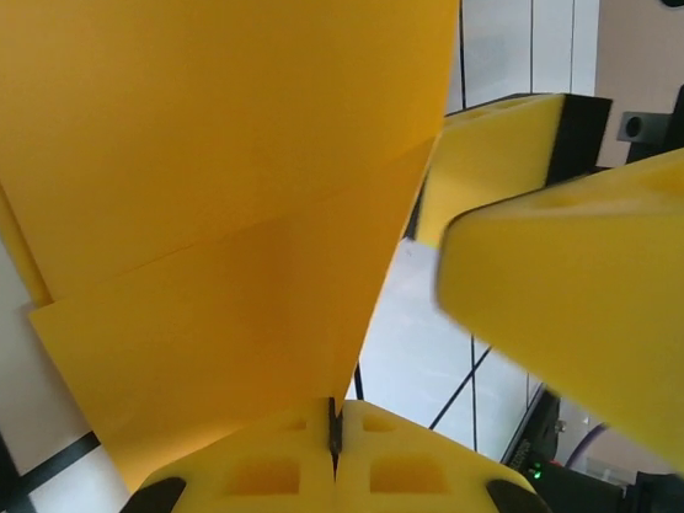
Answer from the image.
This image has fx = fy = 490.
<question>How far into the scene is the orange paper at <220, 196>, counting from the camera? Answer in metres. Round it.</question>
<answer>I'd say 0.10 metres.</answer>
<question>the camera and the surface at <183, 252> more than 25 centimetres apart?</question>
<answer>No</answer>
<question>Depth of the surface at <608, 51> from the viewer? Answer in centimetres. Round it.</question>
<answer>That's 48 centimetres.</answer>
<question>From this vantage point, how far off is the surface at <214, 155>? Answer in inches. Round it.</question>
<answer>Depth: 4 inches.</answer>
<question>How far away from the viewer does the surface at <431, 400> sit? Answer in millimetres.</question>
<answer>Looks like 225 millimetres.</answer>
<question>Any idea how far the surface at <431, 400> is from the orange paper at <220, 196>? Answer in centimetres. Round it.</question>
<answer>Looks like 16 centimetres.</answer>
